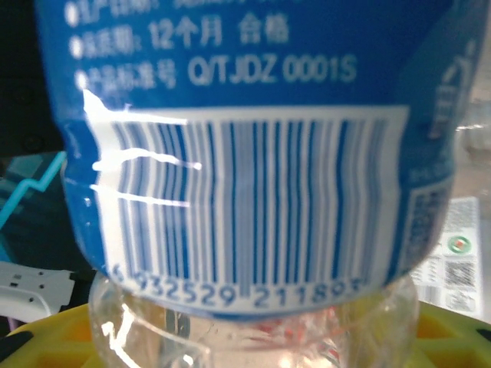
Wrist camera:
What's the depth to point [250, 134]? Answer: around 55 millimeters
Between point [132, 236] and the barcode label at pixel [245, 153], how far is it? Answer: around 29 millimeters
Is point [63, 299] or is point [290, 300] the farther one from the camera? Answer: point [63, 299]
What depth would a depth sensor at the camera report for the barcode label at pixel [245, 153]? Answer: around 55 millimeters
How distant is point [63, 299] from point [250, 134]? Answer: around 439 millimeters
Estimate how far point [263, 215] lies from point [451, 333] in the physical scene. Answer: around 47 millimeters
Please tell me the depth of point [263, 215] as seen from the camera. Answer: around 56 millimeters
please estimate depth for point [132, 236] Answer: around 61 millimeters
